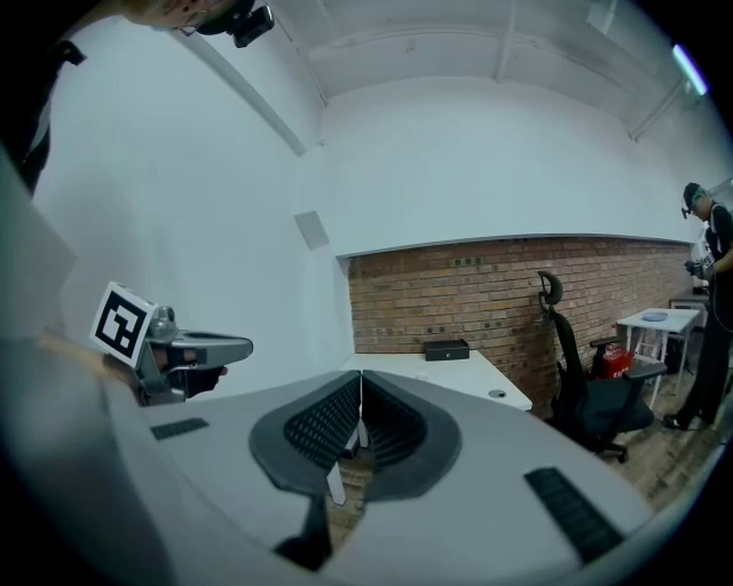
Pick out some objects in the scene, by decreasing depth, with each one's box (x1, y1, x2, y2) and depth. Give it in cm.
- black box: [424, 340, 470, 362]; 85.0 cm
- white side table: [340, 350, 533, 411]; 63.5 cm

